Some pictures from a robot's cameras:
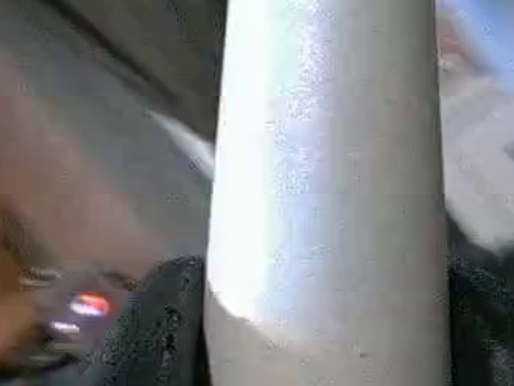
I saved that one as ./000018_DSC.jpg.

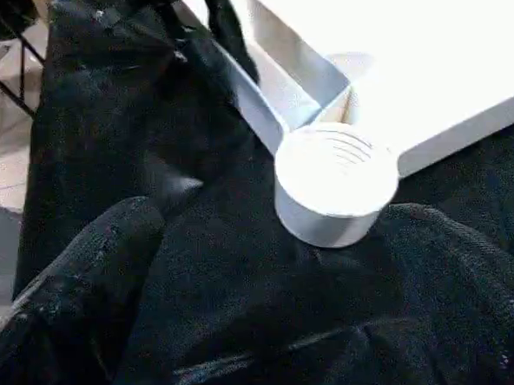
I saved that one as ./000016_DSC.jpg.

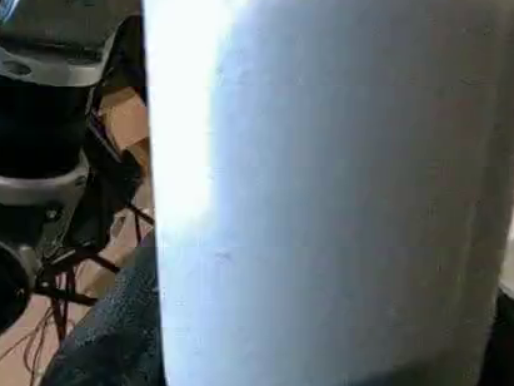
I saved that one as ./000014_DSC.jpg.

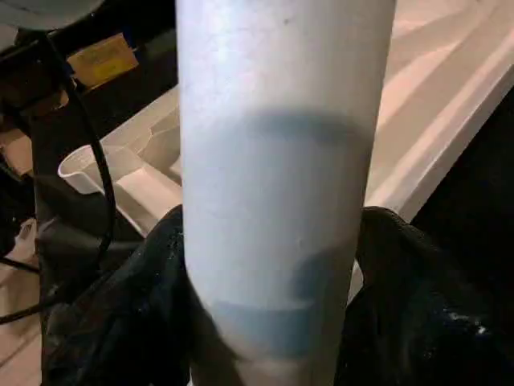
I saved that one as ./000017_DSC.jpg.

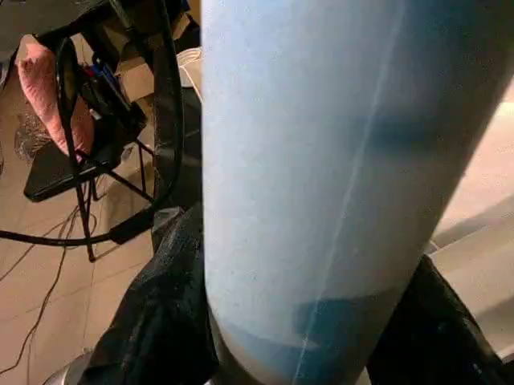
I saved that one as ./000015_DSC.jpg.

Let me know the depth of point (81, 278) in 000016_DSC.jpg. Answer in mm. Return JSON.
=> {"value_mm": 63}
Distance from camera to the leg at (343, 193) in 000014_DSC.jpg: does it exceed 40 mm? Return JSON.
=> {"value": true}
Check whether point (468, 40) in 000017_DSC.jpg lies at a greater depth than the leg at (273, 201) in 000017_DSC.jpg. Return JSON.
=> {"value": true}
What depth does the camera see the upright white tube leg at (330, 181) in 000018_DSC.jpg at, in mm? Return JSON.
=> {"value_mm": 92}
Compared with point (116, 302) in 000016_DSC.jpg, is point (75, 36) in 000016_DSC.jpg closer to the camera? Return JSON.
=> {"value": false}
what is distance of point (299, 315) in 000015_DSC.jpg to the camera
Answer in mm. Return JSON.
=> {"value_mm": 60}
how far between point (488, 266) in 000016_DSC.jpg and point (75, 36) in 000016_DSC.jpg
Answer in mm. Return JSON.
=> {"value_mm": 326}
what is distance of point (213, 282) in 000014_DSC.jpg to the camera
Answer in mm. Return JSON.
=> {"value_mm": 60}
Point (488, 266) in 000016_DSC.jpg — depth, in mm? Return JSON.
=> {"value_mm": 66}
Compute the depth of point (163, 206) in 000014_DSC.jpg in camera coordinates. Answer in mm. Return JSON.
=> {"value_mm": 64}
